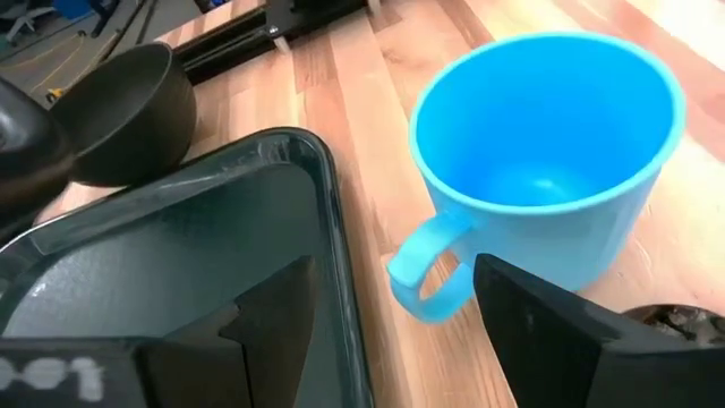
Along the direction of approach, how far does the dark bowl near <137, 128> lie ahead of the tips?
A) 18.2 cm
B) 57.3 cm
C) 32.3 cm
A
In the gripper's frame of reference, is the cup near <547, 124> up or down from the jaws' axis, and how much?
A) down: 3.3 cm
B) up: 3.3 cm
B
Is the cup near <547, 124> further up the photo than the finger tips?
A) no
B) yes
B
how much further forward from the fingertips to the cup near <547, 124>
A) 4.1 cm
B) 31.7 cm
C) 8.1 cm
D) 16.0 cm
C
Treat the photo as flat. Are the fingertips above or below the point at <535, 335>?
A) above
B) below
A
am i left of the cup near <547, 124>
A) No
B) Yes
B
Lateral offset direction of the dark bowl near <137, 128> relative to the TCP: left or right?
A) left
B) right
A
